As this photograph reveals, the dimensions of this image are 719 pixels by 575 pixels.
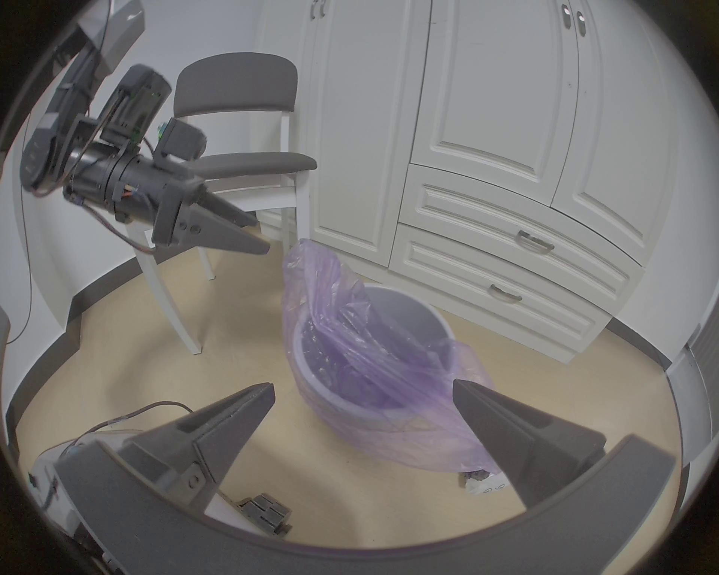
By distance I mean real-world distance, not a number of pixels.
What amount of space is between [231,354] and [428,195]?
0.695 metres

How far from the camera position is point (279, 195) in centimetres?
32.0

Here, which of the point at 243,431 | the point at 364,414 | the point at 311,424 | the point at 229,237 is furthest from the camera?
the point at 311,424

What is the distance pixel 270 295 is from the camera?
64.7cm

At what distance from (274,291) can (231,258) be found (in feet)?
1.157

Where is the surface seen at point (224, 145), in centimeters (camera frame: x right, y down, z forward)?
(-63.8, -67.3, 67.2)

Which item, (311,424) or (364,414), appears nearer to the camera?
(364,414)

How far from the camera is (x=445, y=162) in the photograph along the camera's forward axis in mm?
438

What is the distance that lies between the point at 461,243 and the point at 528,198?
223 mm

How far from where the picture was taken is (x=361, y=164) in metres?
0.558

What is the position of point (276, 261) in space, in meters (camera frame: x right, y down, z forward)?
(-0.369, -0.116, 0.820)

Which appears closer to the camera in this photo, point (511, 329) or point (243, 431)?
point (243, 431)

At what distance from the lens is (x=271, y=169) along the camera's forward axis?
0.875 feet

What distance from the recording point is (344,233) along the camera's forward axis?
732mm

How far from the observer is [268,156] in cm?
26.6

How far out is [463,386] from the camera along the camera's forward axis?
8.0cm

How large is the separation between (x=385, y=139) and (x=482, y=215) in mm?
351

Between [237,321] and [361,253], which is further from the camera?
[361,253]

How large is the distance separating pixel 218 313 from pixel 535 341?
1082mm

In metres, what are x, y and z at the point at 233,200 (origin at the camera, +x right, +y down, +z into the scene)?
(-0.215, -0.148, 0.277)

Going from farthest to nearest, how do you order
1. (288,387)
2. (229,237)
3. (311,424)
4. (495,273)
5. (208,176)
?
1. (495,273)
2. (288,387)
3. (311,424)
4. (208,176)
5. (229,237)

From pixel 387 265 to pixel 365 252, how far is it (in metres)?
0.099

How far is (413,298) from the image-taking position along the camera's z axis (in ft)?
1.084
